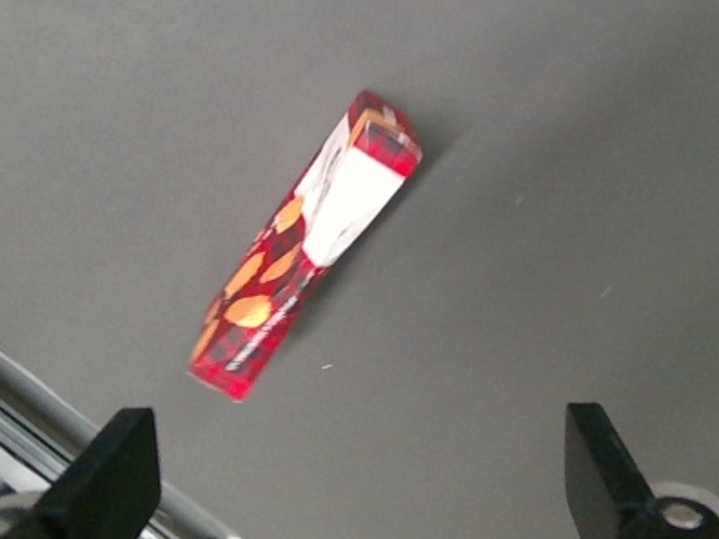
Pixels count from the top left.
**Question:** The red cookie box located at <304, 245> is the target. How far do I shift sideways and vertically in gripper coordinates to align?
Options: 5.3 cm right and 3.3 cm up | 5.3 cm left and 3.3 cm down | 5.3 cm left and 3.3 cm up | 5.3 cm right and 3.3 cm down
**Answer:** 5.3 cm left and 3.3 cm down

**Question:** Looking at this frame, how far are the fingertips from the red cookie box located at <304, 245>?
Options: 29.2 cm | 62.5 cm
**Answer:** 29.2 cm

